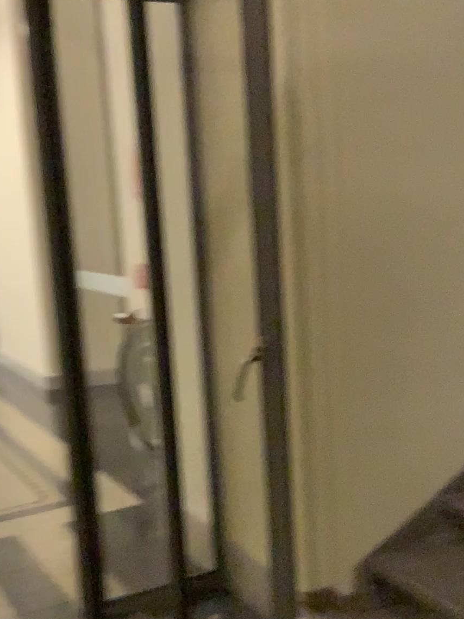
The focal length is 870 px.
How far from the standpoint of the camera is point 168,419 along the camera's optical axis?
255 cm

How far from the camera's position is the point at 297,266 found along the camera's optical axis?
2551 mm

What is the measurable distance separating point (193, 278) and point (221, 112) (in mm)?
642

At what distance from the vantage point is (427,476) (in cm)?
284

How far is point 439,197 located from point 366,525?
107 cm

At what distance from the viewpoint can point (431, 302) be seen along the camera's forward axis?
2764mm

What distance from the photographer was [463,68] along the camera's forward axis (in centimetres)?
269

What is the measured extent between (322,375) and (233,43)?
3.55 ft

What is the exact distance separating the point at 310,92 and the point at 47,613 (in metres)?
2.02

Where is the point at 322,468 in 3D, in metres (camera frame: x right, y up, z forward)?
(0.28, -0.49, 2.64)

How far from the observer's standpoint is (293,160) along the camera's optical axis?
2.54 meters

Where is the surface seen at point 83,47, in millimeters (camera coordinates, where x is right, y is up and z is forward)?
(-802, 1416, 4828)

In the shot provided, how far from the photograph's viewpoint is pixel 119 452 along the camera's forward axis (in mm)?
4591

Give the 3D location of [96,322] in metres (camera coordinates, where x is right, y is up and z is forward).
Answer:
(-0.77, -0.08, 4.93)

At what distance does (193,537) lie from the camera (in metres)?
3.28

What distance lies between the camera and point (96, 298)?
193 inches

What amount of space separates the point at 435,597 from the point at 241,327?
1.00m
